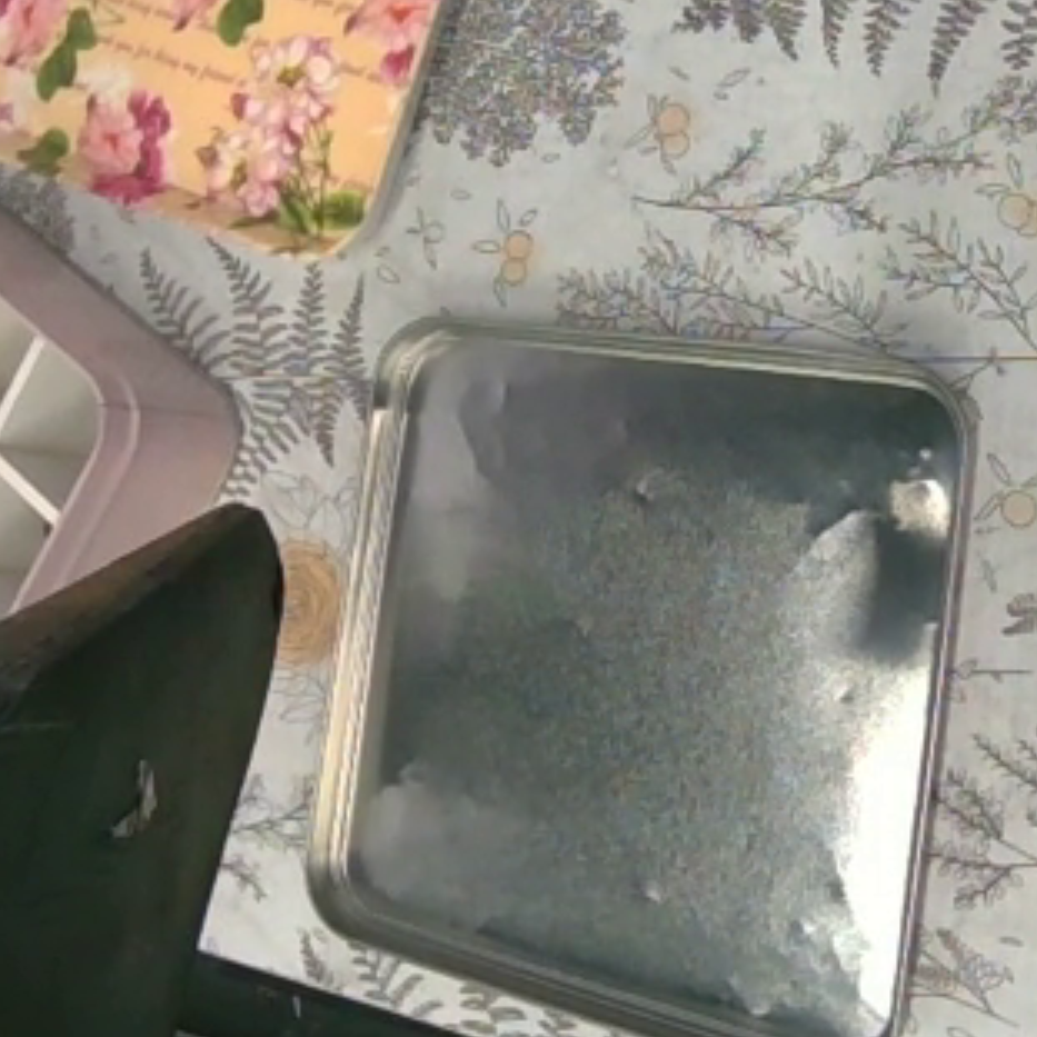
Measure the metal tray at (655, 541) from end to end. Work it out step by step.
Real span ~ 18.7 cm
Opposite edges: (595, 1016), (685, 345)
Span in the image = sqrt((685 - 595)**2 + (1016 - 345)**2) = 677 px
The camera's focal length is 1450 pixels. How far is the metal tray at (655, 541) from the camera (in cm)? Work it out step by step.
Depth = focal length * real span / span in the image = 1450 * 18.7 / 677 = 40.1 cm
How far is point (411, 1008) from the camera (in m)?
0.424
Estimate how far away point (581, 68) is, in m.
0.437
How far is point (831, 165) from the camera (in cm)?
39.9
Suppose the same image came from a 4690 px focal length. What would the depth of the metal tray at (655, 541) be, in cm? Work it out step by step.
Depth = focal length * real span / span in the image = 4690 * 18.7 / 677 = 129.5 cm
